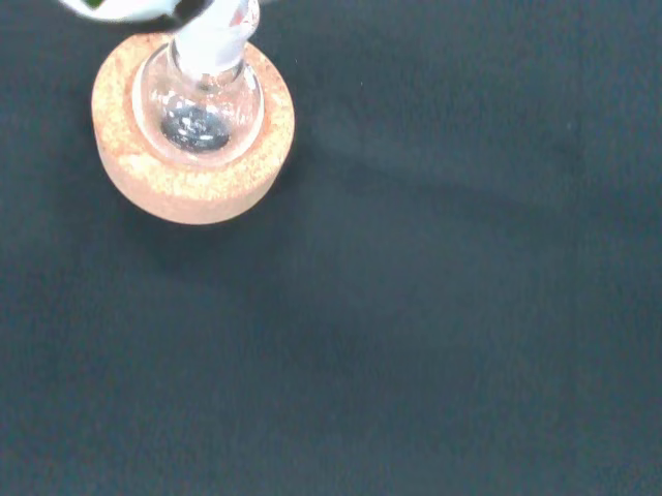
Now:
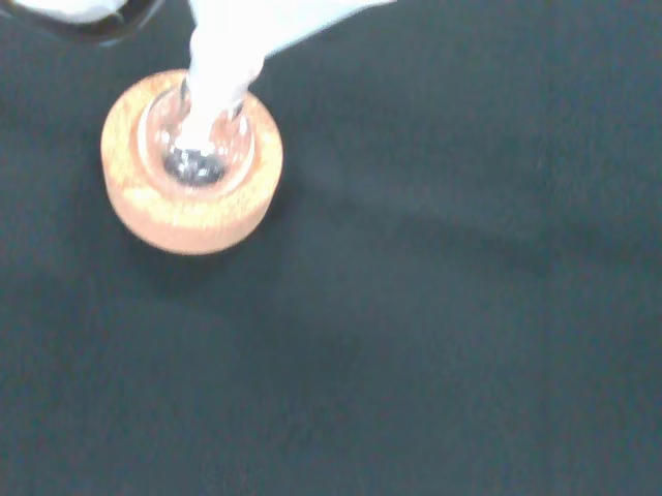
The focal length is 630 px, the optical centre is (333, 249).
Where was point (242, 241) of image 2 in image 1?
[250, 209]
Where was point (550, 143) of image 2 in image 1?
[580, 102]
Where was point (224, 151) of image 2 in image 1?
[229, 113]
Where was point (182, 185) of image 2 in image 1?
[184, 151]
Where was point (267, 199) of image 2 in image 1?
[277, 167]
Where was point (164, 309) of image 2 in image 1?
[166, 285]
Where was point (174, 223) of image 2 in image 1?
[175, 193]
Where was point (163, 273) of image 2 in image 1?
[165, 245]
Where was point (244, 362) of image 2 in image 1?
[253, 341]
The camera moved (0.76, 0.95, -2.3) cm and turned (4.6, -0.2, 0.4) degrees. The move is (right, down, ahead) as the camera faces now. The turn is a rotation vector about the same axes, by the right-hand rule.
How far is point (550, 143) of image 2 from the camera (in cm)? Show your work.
In image 1: (580, 102)
Lens distortion: small
With the camera's turn undone = (580, 102) rotated by (-4.6, 0.2, -0.4) degrees = (578, 153)
Disparity in x = 578 - 550 = 28 px
Pixels from centre = 578 - 333 = 245 px
Depth = (focal length × move right - pixels from centre × move ahead) / disparity = (630 × 0.76 - 245 × (-2.3)) / 28 = (478.8 - (-563.5)) / 28 = 1042.3 / 28 = 37.2 cm
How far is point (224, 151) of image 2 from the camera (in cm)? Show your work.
In image 1: (229, 113)
Lens distortion: small
With the camera's turn undone = (229, 113) rotated by (-4.6, 0.2, -0.4) degrees = (232, 166)
Disparity in y = 166 - 151 = 15 px
Pixels from centre = 166 - 249 = -83 px
Depth = (focal length × move down - pixels from centre × move ahead) / disparity = (630 × 0.95 - (-83) × (-2.3)) / 15 = (598.5 - 190.9) / 15 = 407.6 / 15 = 27.2 cm
